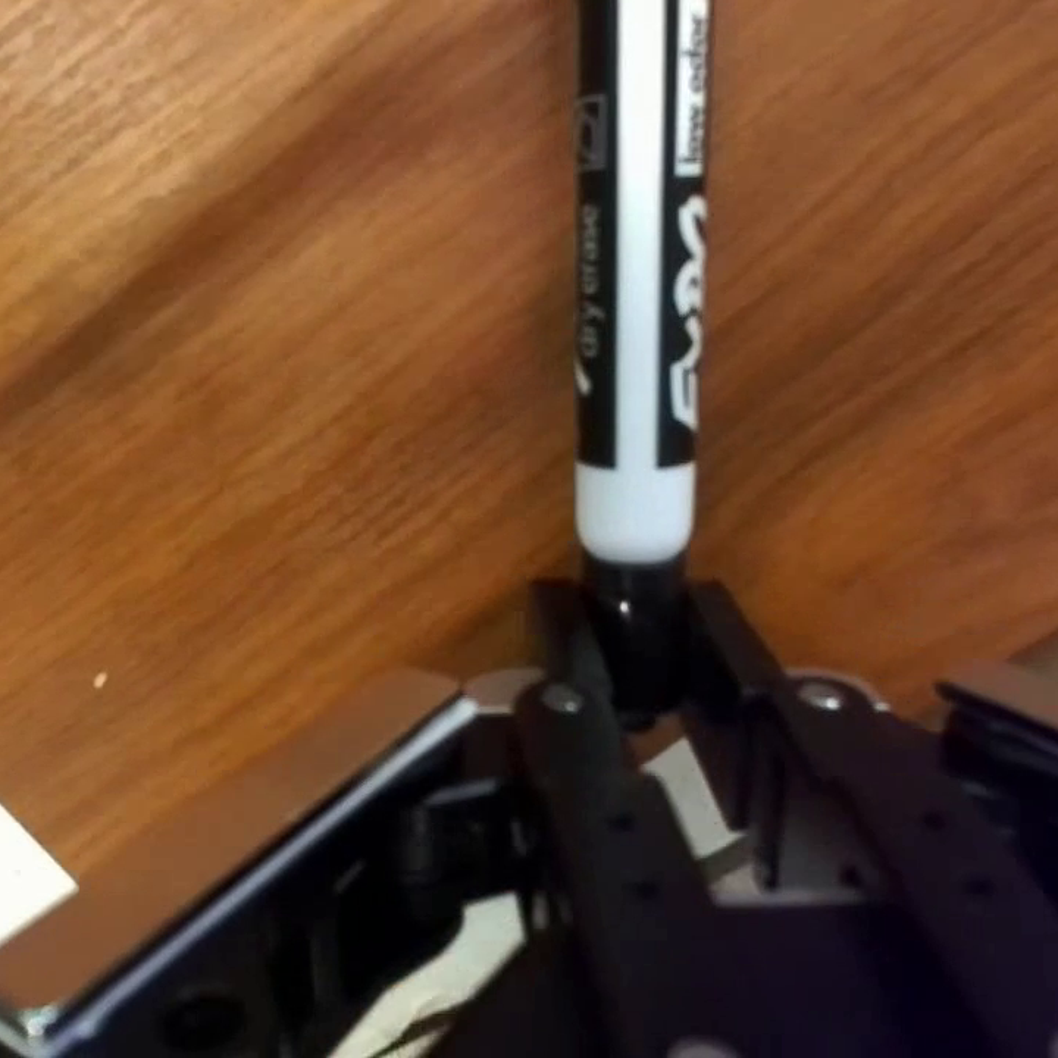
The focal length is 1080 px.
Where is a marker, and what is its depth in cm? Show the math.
Position in the image: (641, 108)
Edges: (575, 338), (702, 341)
Span in pixels = √((702 − 575)² + (341 − 338)²) = 127 px
Physical span ≈ 1.7 cm
Depth = focal length × physical span / span in pixels = 1080 × 1.7 / 127 = 14.5 cm
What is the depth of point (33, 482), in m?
0.18
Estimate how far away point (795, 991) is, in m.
0.08
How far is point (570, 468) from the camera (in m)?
0.18
